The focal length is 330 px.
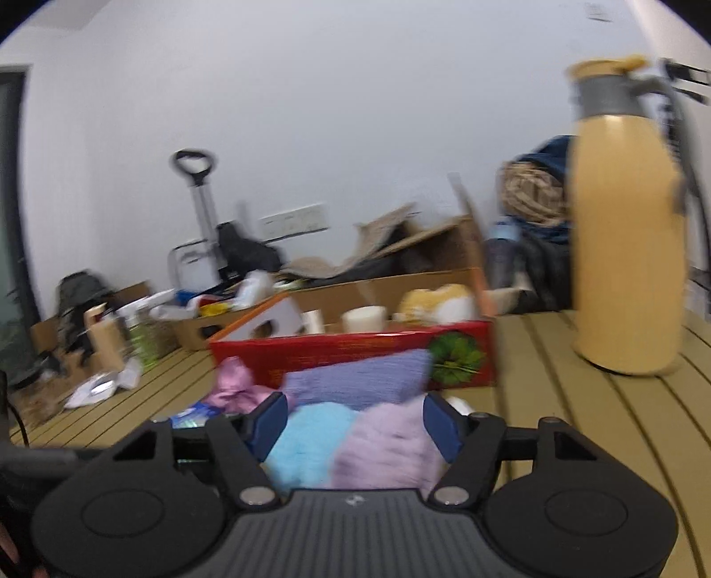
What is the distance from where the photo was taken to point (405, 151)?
922mm

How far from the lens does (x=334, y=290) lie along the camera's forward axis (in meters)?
0.551

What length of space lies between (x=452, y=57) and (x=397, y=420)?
3.583 ft

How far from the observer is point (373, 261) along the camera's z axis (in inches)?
22.61

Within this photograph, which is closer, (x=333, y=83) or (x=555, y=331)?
(x=555, y=331)

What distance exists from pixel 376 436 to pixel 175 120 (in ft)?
4.886

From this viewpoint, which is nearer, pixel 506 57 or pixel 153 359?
pixel 153 359

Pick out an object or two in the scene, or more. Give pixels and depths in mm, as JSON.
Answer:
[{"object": "yellow flask", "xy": [626, 240], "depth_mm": 212}]

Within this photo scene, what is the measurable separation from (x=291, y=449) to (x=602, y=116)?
0.397 m

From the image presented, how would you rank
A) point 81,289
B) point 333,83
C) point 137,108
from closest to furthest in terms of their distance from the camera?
point 333,83, point 137,108, point 81,289

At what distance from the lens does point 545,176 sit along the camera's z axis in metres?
0.694

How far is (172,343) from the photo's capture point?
2.092 ft

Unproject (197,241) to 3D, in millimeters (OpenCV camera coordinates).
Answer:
(-654, -325, 1220)

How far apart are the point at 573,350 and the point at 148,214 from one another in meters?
1.604

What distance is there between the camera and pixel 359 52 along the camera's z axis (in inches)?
32.70

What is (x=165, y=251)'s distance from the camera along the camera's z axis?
1.282m

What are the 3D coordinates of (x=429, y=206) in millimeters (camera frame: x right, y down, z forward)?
(214, -337, 924)

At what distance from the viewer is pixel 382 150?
93.9 centimetres
